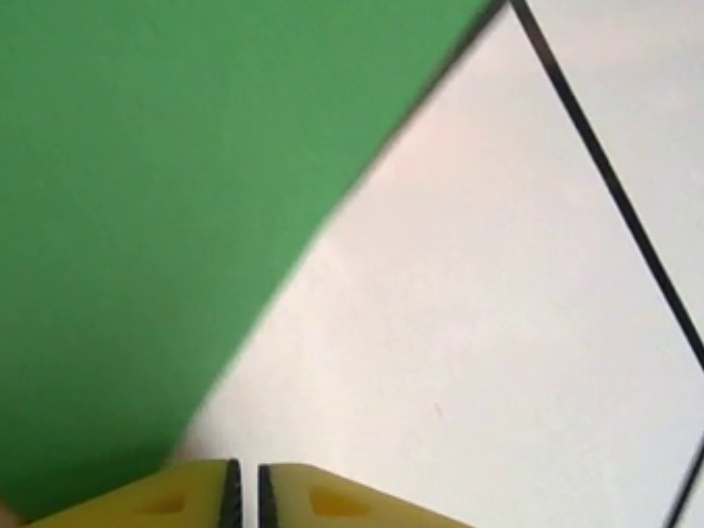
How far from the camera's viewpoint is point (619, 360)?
0.514 feet

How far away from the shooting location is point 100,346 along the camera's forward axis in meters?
0.088

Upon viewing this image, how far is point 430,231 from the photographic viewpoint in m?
0.123

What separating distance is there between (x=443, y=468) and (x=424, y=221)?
3.6 cm

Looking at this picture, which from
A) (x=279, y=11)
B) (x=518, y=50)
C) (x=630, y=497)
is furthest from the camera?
(x=630, y=497)

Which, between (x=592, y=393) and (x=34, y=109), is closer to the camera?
(x=34, y=109)

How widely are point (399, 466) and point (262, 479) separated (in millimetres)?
34

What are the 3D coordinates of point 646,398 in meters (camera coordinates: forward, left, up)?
(0.163, -0.054, -0.024)

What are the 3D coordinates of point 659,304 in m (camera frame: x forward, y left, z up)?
(0.166, -0.058, -0.007)

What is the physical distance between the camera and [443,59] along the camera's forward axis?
0.125 m

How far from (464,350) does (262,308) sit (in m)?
0.038

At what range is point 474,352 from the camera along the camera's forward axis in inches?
5.12

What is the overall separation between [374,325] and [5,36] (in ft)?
0.203

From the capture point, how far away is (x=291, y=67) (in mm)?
106

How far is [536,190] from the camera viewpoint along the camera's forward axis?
5.53 inches

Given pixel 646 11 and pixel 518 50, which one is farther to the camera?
pixel 646 11

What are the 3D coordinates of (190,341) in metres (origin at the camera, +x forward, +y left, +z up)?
(0.096, 0.019, -0.009)

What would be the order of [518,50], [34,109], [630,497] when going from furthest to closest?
1. [630,497]
2. [518,50]
3. [34,109]

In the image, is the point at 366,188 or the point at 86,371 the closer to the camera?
the point at 86,371

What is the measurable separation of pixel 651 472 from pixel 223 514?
110 mm

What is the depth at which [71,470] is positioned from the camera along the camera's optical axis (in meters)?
0.086

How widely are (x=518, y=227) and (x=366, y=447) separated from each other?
45 millimetres

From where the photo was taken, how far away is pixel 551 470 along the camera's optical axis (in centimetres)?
14.3
